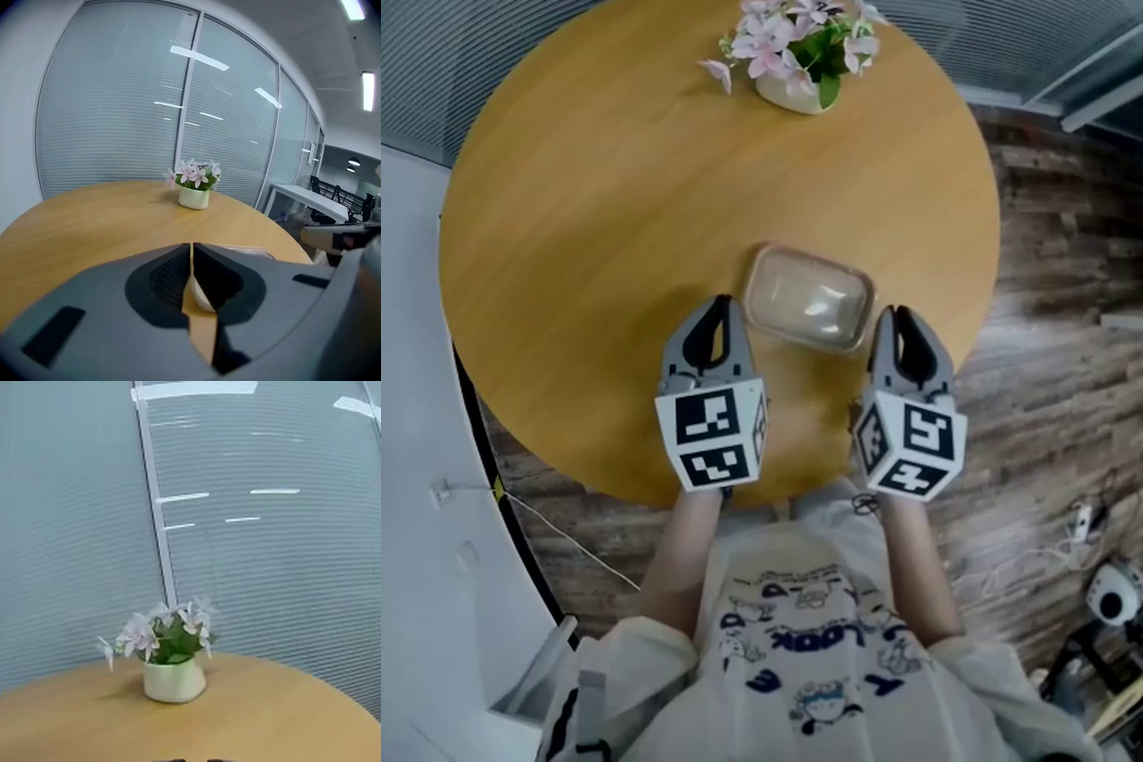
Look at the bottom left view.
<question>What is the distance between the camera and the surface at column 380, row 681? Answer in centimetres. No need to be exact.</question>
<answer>88 centimetres</answer>
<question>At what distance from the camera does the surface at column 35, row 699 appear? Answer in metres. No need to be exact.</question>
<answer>0.48 metres</answer>
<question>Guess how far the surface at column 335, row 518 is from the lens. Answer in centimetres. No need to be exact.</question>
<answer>90 centimetres</answer>
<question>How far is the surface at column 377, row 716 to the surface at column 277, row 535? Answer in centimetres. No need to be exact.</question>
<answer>111 centimetres</answer>
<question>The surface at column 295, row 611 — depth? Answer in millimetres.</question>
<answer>867 millimetres</answer>
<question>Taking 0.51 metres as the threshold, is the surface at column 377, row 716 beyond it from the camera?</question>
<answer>yep</answer>
